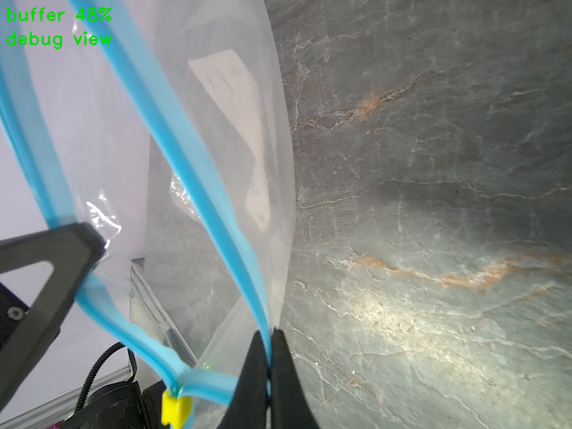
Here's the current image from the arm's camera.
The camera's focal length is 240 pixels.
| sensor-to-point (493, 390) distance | 13.7 cm |
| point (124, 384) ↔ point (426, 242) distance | 37.5 cm |
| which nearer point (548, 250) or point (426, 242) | Point (548, 250) |
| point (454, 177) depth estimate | 13.9 cm |
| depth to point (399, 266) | 16.2 cm |
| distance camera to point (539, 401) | 12.6 cm |
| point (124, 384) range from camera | 29.9 cm |
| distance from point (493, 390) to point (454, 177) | 10.6 cm |
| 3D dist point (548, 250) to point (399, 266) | 6.5 cm |
